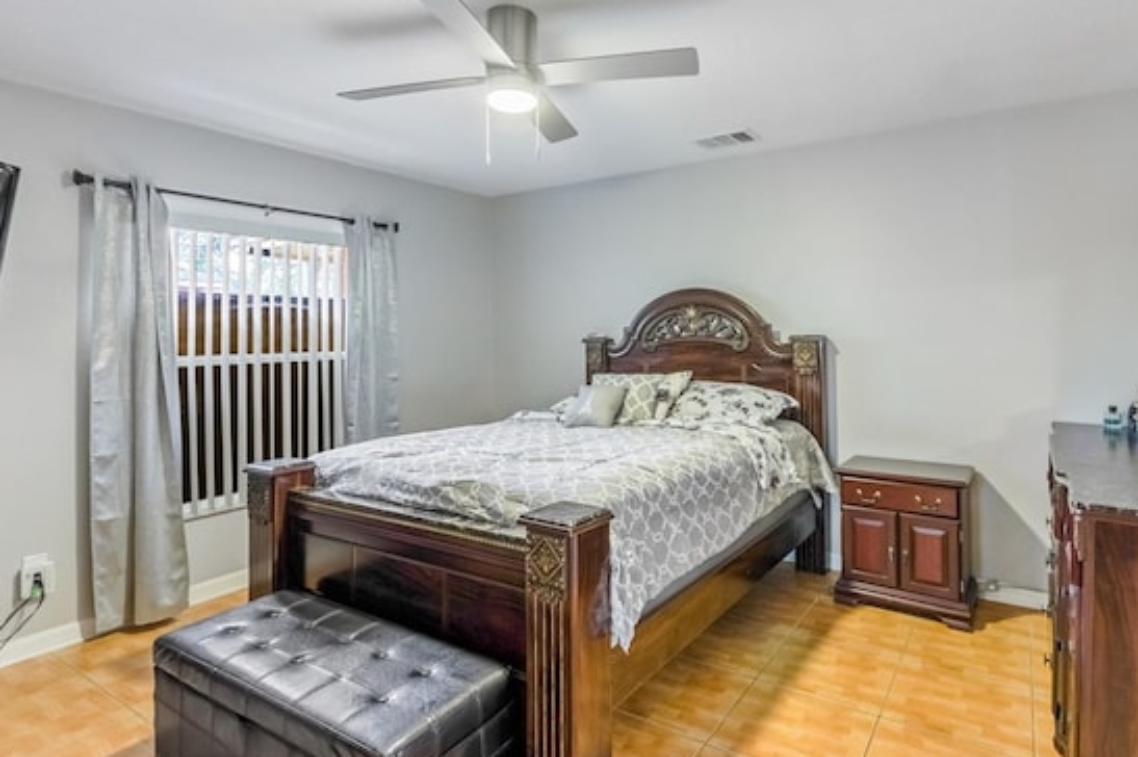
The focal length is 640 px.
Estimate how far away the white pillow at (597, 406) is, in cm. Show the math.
Opposite edges: (567, 406), (622, 406)
Physical size: about 32.4 cm
Size in pixels = 622 - 567 = 55 px
Depth = focal length * physical size / size in pixels = 640 * 32.4 / 55 = 377.0 cm
